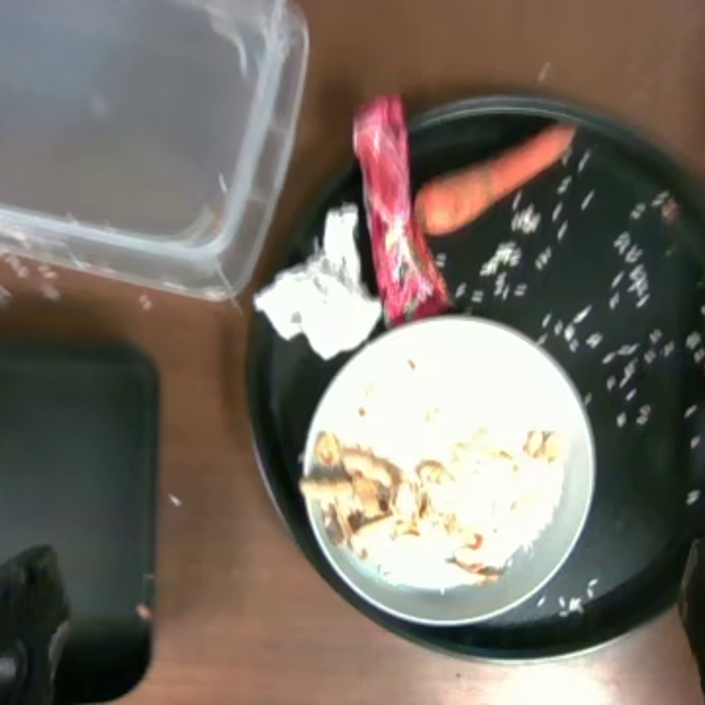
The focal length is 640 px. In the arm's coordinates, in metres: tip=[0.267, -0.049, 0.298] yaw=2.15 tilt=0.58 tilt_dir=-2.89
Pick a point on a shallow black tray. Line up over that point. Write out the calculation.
Shallow black tray: pixel (672, 461)
Where the gripper would land: (275, 451)
Error right in the image ≈ 0.275 m
Error up in the image ≈ -0.009 m
Image right, in the arm's axes = (cos(yaw), sin(yaw)) = (cos(2.15), sin(2.15)) = (-0.547, 0.837)
Image up, in the arm's axes = (-sin(yaw), cos(yaw)) = (-0.837, -0.547)
Move = error right * image right + error up * image up = 0.275 * (-0.547, 0.837) + (-0.009) * (-0.837, -0.547) = (-0.143, 0.235) m
Target = tip + move = (0.267, -0.049) + (-0.143, 0.235) = (0.124, 0.186) m
Length of the move = sqrt((-0.143)^2 + 0.235^2) = 0.275 m
Lined up before moving (within 0.02 m)? 0.275 >= 0.02, so no
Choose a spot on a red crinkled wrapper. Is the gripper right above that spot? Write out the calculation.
Red crinkled wrapper: pixel (410, 282)
Where the gripper would land: (275, 451)
Error right in the image ≈ 0.078 m
Error up in the image ≈ 0.103 m
Image right, in the arm's axes = (cos(yaw), sin(yaw)) = (cos(2.15), sin(2.15)) = (-0.547, 0.837)
Image up, in the arm's axes = (-sin(yaw), cos(yaw)) = (-0.837, -0.547)
Move = error right * image right + error up * image up = 0.078 * (-0.547, 0.837) + 0.103 * (-0.837, -0.547) = (-0.129, 0.009) m
Target = tip + move = (0.267, -0.049) + (-0.129, 0.009) = (0.138, -0.040) m
Length of the move = sqrt((-0.129)^2 + 0.009^2) = 0.129 m
Lined up (within 0.02 m)? 0.129 >= 0.02, so no
